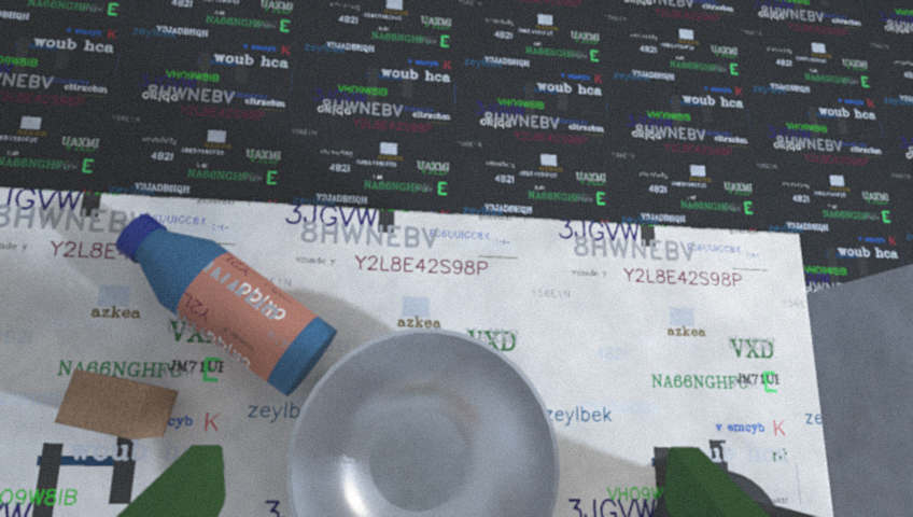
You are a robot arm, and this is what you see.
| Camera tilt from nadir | 16° |
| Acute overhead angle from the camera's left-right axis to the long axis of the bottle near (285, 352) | 35° |
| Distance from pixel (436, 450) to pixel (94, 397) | 209 millimeters |
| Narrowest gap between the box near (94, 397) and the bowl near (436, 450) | 82 millimeters |
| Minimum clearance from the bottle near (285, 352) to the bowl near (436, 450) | 14 millimeters |
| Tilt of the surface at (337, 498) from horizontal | 46° |
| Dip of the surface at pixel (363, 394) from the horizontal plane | 46° |
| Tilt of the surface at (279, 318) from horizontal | 21° |
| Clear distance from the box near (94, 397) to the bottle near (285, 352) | 37 millimeters |
